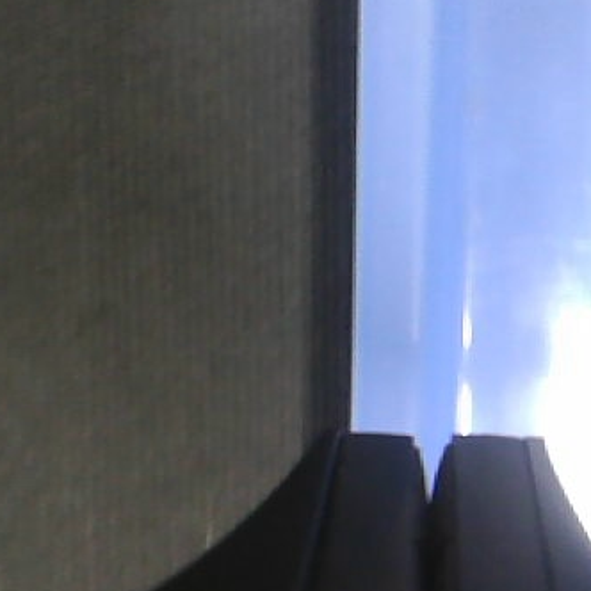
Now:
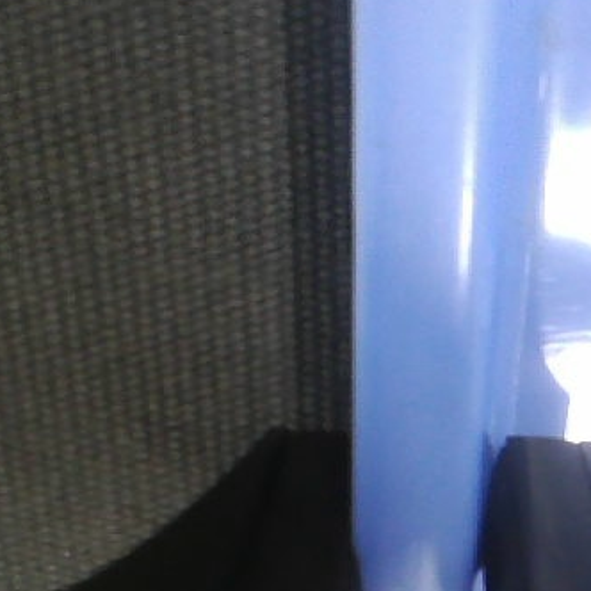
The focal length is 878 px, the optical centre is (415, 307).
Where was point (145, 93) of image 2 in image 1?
[225, 140]
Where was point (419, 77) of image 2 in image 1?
[389, 97]
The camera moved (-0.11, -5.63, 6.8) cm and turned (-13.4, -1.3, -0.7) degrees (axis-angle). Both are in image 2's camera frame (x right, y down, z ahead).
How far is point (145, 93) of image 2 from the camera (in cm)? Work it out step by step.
In image 1: (225, 140)
Lens distortion: small
With the camera's turn undone = (225, 140) rotated by (13.4, 1.3, 0.7) degrees = (236, -88)
Disparity in y = -88 - 93 = -181 px
Pixels from centre = -88 - 307 = -395 px
Depth = (focal length * move down - pixels from centre * move ahead) / disparity = (878 * (-5.63) - (-395) * 6.8) / (-181) = (-4943.14 - (-2686)) / (-181) = -2257.14 / (-181) = 12.5 cm
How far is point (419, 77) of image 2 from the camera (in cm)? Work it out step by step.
In image 1: (389, 97)
Lens distortion: small
With the camera's turn undone = (389, 97) rotated by (13.4, 1.3, 0.7) degrees = (412, -138)
Disparity in y = -138 - 77 = -215 px
Pixels from centre = -138 - 307 = -445 px
Depth = (focal length * move down - pixels from centre * move ahead) / disparity = (878 * (-5.63) - (-445) * 6.8) / (-215) = (-4943.14 - (-3026)) / (-215) = -1917.14 / (-215) = 8.9 cm
